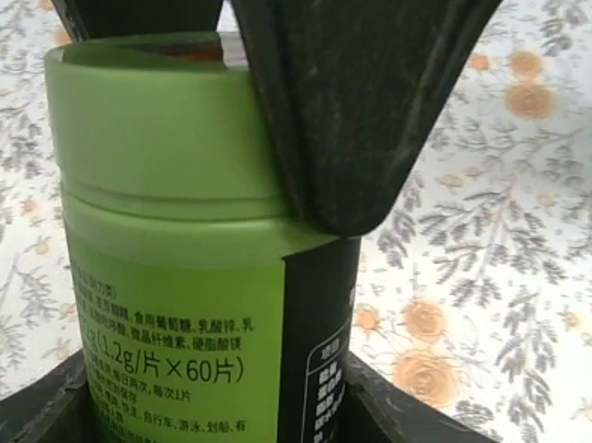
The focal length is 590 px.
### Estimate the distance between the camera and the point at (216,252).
7.8 centimetres.

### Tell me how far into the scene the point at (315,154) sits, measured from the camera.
6.9 centimetres.

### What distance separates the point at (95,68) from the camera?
7.1 centimetres.

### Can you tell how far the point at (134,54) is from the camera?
8.3 centimetres.

